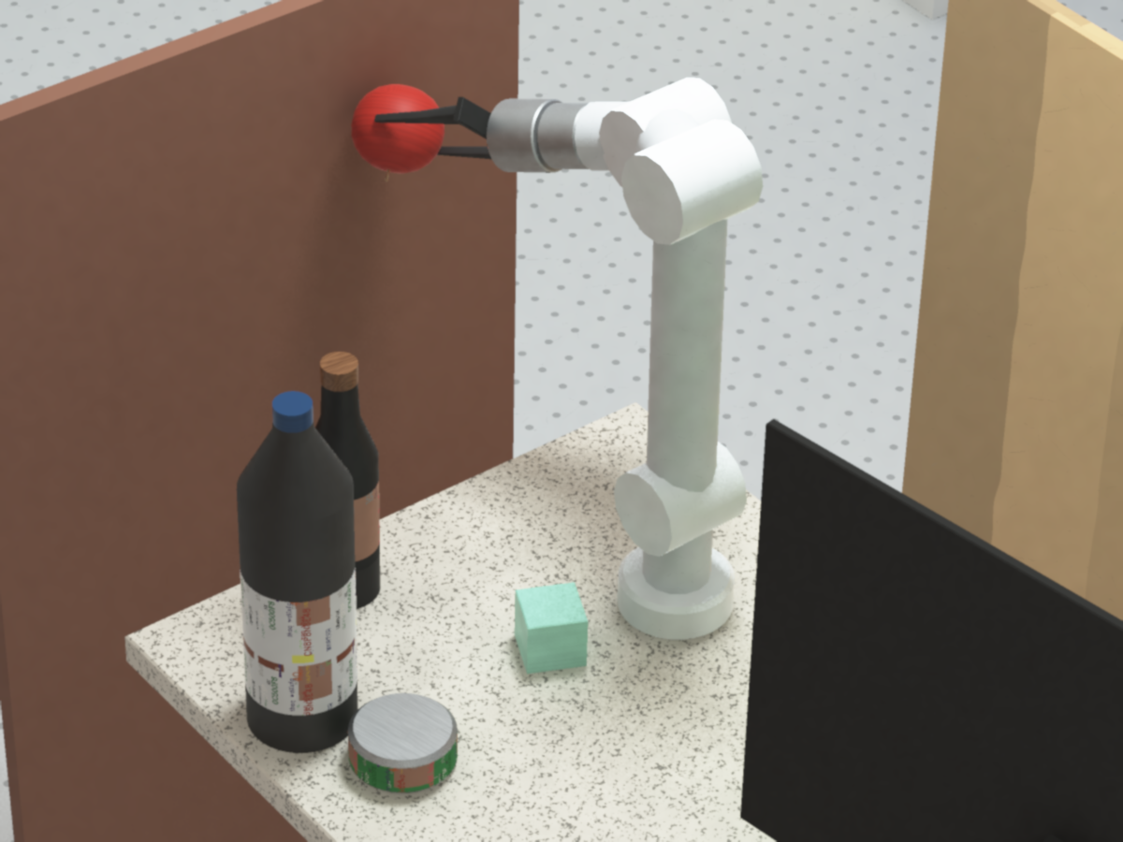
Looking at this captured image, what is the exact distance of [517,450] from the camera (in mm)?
4455

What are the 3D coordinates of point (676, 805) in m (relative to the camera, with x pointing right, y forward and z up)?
(0.088, 2.908, -0.296)

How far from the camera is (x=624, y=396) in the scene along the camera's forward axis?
4542 mm

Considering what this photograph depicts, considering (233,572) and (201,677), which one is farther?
(233,572)

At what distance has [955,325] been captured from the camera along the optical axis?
11.438ft

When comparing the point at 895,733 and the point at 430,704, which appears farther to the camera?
the point at 430,704

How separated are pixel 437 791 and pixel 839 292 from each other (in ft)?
6.271

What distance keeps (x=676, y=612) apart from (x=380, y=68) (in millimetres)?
532

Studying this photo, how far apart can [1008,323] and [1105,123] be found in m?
0.276

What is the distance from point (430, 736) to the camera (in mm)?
2913

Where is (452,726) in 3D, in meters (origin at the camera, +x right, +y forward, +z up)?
(-0.084, 2.922, -0.237)

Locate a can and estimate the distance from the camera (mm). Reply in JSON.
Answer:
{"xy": [402, 743], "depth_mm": 2906}

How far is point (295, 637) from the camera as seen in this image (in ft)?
9.425

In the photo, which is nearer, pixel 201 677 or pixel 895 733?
pixel 895 733

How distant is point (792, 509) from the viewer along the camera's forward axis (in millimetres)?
2534

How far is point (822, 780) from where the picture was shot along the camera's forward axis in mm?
2645

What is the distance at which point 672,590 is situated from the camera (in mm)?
3050

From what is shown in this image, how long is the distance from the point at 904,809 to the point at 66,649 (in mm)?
977
